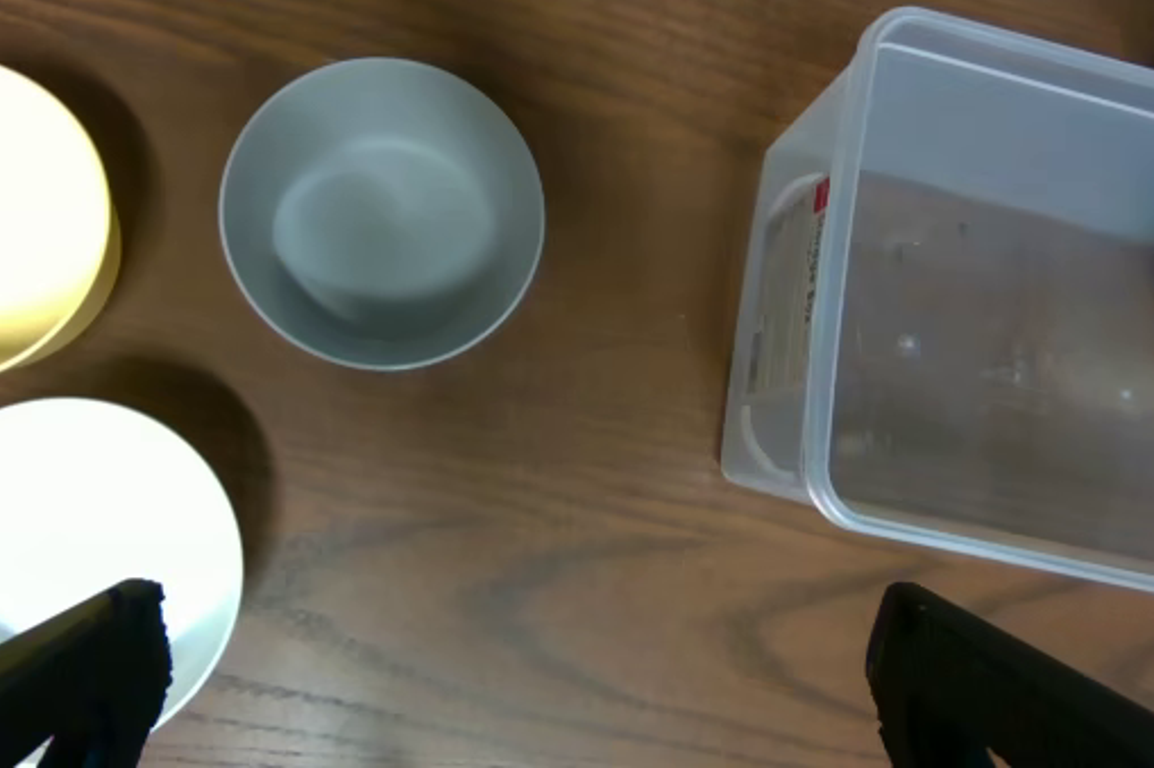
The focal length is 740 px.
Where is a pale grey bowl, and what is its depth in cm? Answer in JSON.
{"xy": [379, 182], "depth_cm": 32.0}
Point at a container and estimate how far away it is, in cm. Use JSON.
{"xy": [989, 239], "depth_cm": 36.2}
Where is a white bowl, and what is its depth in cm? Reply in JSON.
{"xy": [62, 499], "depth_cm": 28.5}
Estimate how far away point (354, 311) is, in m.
0.313
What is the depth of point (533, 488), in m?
0.316
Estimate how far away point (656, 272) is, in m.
0.336
